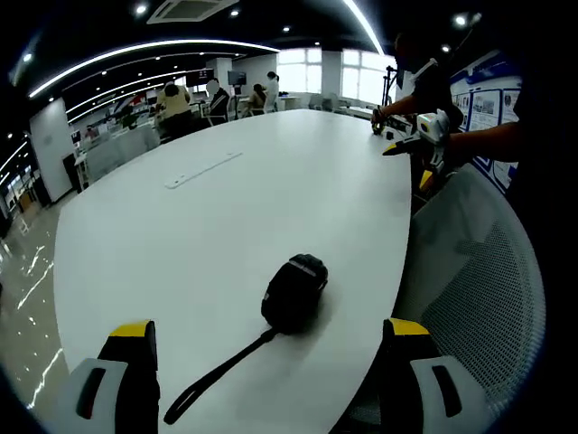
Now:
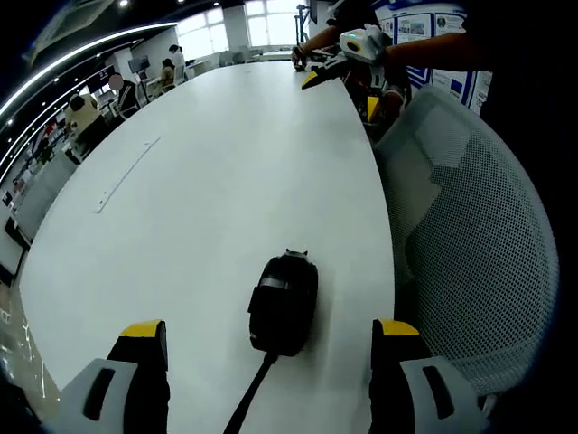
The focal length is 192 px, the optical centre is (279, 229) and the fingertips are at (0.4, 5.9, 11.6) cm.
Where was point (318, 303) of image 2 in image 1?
[324, 307]
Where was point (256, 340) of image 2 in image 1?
[266, 303]
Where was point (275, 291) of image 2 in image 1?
[296, 271]
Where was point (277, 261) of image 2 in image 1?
[301, 256]
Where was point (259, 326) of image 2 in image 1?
[273, 296]
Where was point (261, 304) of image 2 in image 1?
[282, 278]
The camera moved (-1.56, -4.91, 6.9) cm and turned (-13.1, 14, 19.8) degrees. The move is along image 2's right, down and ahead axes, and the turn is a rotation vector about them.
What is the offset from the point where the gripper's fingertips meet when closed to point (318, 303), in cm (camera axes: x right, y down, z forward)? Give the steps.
In image 1: (324, 307)
Lens distortion: small
Corrected for the turn = (324, 307) rotated by (13.1, -14, -19.8) degrees = (290, 248)
Parallax in y = 248 - 303 = -55 px
Pixels from centre = 248 - 229 = 19 px
Depth = (focal length * move down - pixels from centre * move ahead) / parallax = (192 * (-4.91) - 19 * 6.9) / (-55) = (-942.72 - 131.1) / (-55) = -1073.82 / (-55) = 19.5 cm
Right of the camera ~ 4.3 cm
Down from the camera ~ 8.1 cm
From the fingertips = (right, down, depth) - fingertips = (4.3, 8.1, 19.5) - (0.4, 5.9, 11.6) = (3.9, 2.2, 7.9) cm
Would the fingertips close on that exact spot? no
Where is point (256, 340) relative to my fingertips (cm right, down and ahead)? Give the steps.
In image 1: (266, 303)
Lens distortion: too large to triangulate
Depth by eye ~ 12.9 cm
Right of the camera ~ -1.8 cm
Down from the camera ~ 8.5 cm
From the fingertips = (right, down, depth) - fingertips = (-1.8, 8.5, 12.9) - (0.4, 5.9, 11.6) = (-2.2, 2.6, 1.3) cm
Would the fingertips close on that exact spot? no
